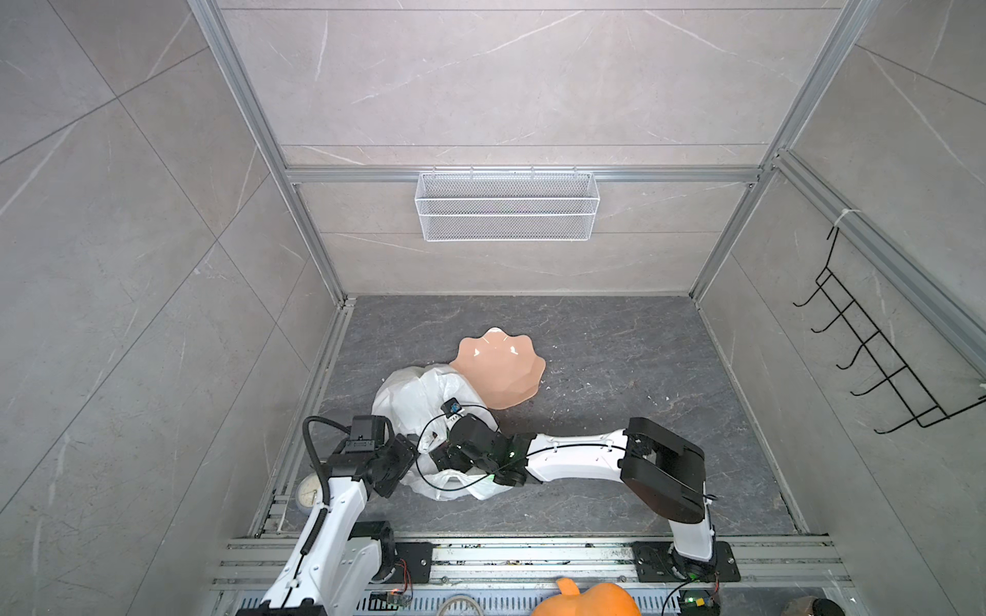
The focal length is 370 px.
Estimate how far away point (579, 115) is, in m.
0.835
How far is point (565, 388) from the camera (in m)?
1.012
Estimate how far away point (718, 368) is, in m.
1.067
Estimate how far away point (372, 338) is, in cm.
112.3
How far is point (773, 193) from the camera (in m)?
0.931
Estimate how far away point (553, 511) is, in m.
0.819
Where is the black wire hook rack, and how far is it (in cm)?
(899, 381), 64.4 cm
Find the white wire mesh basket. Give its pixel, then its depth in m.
(554, 210), 0.897 m
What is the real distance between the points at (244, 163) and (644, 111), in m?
0.891
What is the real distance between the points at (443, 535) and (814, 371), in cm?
88.9
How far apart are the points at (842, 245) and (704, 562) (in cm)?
67.1
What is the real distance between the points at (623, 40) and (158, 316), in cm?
97.5
